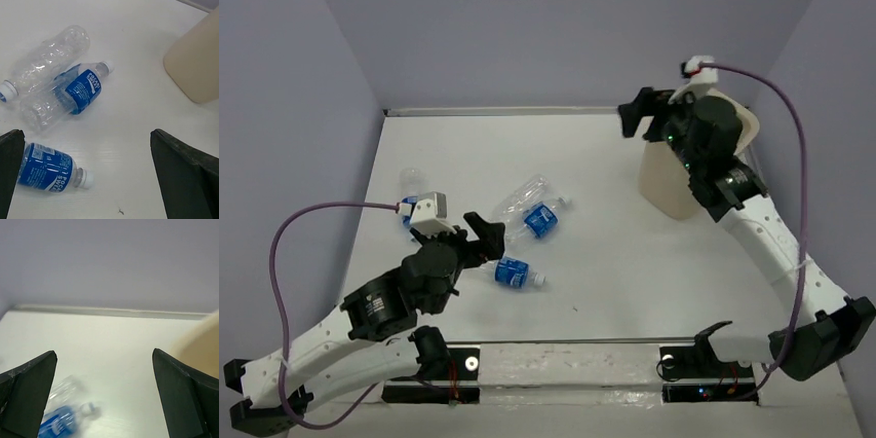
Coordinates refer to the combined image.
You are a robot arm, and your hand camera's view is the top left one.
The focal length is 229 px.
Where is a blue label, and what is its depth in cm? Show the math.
Location: (45, 167)
Edge pixels: (26, 163), (71, 173)
Size in the image = sqrt((71 - 26)**2 + (173 - 163)**2) = 46 px
Physical size ~ 6.8 cm
Depth = focal length * physical size / size in the image = 229 * 6.8 / 46 = 33.9 cm
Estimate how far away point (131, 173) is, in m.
0.457
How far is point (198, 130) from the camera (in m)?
0.592
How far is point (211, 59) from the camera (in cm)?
50.6
